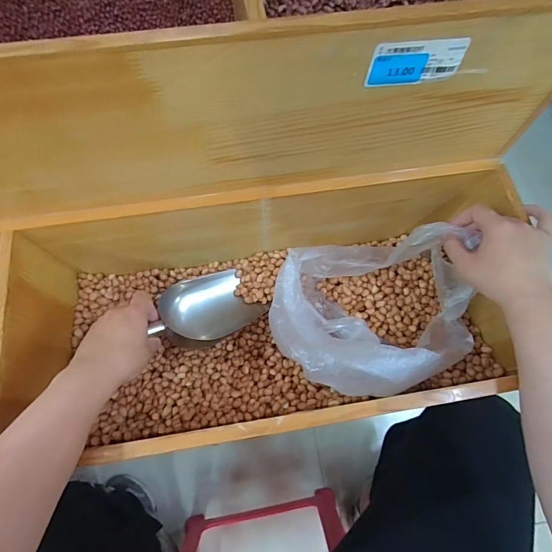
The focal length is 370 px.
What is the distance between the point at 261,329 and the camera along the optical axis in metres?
0.561

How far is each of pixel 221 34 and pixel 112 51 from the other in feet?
0.257

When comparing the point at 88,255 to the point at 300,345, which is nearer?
the point at 300,345

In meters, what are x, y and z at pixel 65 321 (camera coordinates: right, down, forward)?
(-0.282, 0.060, 0.491)

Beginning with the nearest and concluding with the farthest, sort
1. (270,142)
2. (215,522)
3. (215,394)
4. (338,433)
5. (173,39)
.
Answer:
(173,39) < (270,142) < (215,394) < (215,522) < (338,433)

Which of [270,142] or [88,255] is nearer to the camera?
[270,142]

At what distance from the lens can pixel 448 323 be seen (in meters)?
0.499

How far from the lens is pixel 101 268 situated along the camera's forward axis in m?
0.556

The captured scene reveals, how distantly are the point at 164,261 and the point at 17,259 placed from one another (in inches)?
7.74

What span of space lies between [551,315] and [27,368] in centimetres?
53.9

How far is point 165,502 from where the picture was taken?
0.898 meters

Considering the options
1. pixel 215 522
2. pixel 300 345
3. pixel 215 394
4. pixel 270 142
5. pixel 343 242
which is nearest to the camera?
pixel 270 142

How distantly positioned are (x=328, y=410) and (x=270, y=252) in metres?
0.284

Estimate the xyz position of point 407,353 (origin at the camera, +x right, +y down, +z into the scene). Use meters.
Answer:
(0.148, 0.087, 0.413)

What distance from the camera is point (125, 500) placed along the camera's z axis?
73.9cm

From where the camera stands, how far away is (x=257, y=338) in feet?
1.838

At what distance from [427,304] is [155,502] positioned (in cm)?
81.1

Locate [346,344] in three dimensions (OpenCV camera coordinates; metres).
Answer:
(0.084, 0.081, 0.434)

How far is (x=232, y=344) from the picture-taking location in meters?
0.557

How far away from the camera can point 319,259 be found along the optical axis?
515 mm

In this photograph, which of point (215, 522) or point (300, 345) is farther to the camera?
point (215, 522)

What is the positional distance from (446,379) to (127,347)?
1.366ft

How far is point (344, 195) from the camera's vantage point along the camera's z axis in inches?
18.59
